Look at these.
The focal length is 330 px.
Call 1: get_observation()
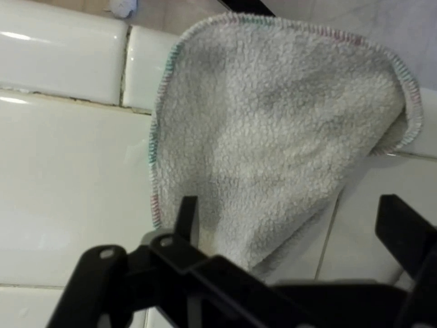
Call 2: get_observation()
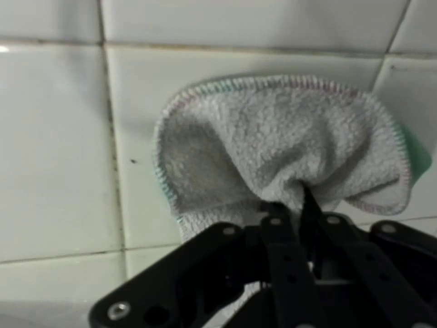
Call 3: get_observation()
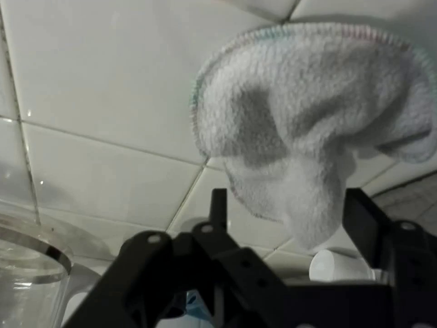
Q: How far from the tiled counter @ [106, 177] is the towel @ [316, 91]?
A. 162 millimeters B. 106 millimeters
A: A
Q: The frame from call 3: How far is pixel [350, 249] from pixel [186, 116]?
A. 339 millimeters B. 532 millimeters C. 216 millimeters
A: C
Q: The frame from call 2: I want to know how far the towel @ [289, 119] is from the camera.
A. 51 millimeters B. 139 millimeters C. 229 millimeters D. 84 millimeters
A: B
